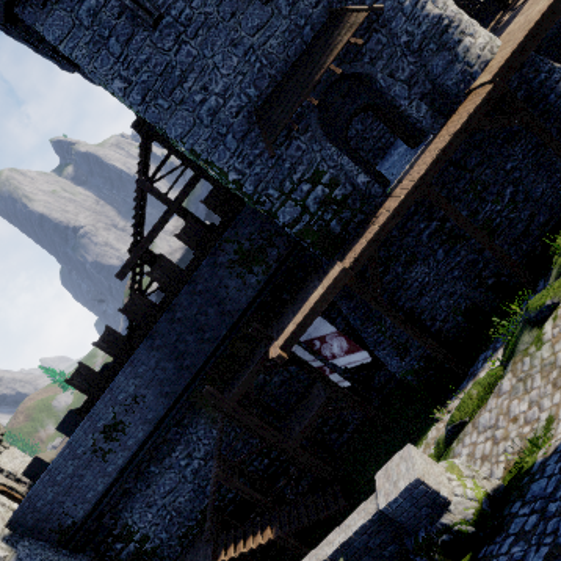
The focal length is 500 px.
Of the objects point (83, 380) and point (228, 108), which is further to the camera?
point (83, 380)

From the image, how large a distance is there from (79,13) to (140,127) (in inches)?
166

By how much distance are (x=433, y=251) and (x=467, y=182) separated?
9.54 ft

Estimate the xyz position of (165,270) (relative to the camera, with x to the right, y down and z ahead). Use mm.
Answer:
(-4949, -334, 22699)

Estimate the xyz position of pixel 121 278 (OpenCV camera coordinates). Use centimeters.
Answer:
(-681, 2, 2265)

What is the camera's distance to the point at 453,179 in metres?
19.1

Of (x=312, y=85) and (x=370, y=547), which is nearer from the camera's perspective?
(x=370, y=547)

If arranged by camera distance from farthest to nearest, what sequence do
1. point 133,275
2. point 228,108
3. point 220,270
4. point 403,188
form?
point 133,275 > point 220,270 > point 228,108 > point 403,188

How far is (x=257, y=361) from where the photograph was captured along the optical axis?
63.0ft

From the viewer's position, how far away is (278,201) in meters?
19.6

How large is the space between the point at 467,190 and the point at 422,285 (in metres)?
4.02

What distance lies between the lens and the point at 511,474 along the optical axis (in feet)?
32.5

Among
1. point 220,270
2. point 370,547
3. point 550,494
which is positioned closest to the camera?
point 550,494

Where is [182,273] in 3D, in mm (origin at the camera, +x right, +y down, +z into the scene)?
(-4222, -201, 22762)

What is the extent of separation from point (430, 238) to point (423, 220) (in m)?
0.77

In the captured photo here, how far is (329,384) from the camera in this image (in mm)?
19443

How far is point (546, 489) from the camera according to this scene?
7.70m

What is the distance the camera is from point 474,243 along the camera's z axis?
18958 mm

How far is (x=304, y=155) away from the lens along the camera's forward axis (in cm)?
1941

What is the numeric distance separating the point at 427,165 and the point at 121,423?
54.1 ft

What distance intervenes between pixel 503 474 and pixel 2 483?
25259 millimetres

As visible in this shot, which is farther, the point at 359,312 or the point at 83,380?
the point at 83,380

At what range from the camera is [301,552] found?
60.4 feet
